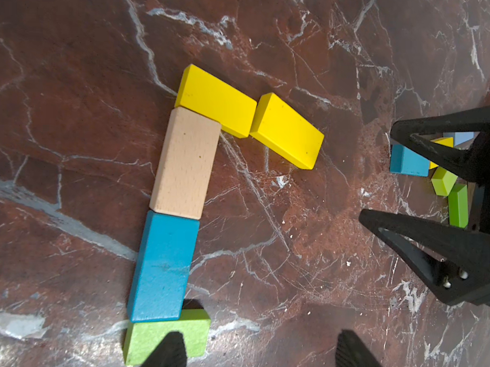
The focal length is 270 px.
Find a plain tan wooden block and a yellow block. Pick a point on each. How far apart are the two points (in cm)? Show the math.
Plain tan wooden block: pixel (183, 175), depth ≈ 16.3 cm
Yellow block: pixel (207, 95), depth ≈ 16.9 cm
Gap in the image plane ≈ 4.8 cm
Depth gap = 16.9 - 16.3 = 0.6 cm
Straight-line distance = √(gap in the image plane² + depth gap²) = √(4.8² + 0.6²) = 4.8 cm
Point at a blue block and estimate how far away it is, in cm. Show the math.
Location: (169, 237)
Edges: (135, 265), (187, 275)
Size in the image = √((187 - 135)² + (275 - 265)²) = 53 px
Actual size ≈ 3.1 cm
Depth = focal length × actual size / size in the image = 270 × 3.1 / 53 = 15.8 cm
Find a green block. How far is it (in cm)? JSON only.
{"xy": [145, 334], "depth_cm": 16.1}
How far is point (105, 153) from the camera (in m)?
0.152
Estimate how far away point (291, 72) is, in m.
0.219
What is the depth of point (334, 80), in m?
0.248
